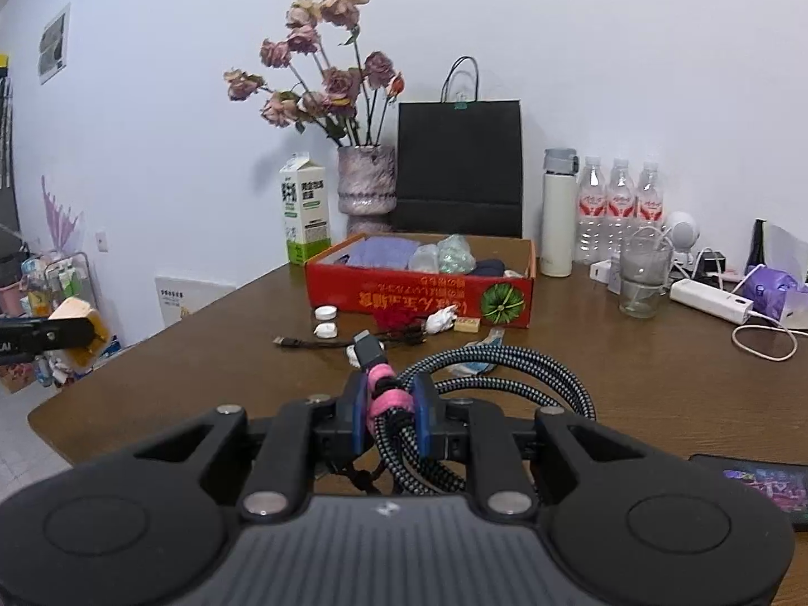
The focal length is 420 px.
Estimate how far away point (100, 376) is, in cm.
43.3
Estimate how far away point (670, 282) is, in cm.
64.6
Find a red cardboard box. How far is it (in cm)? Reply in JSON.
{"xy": [416, 296], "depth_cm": 56.3}
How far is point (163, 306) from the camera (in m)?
1.401
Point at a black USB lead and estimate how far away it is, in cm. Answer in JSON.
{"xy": [304, 343], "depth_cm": 51.1}
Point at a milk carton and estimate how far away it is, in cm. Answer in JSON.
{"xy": [304, 215], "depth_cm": 81.8}
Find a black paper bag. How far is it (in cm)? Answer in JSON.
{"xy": [458, 165], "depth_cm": 77.5}
